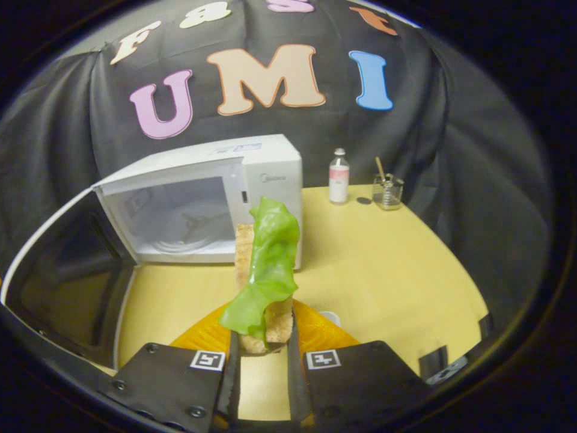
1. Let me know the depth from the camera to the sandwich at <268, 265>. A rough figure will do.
I'd estimate 11 cm.
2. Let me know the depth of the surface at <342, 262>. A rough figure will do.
I'd estimate 40 cm.
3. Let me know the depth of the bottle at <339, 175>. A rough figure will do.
I'd estimate 56 cm.
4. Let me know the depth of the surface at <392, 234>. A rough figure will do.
I'd estimate 48 cm.
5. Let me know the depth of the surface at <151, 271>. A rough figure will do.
I'd estimate 37 cm.
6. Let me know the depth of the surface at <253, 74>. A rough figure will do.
I'd estimate 44 cm.
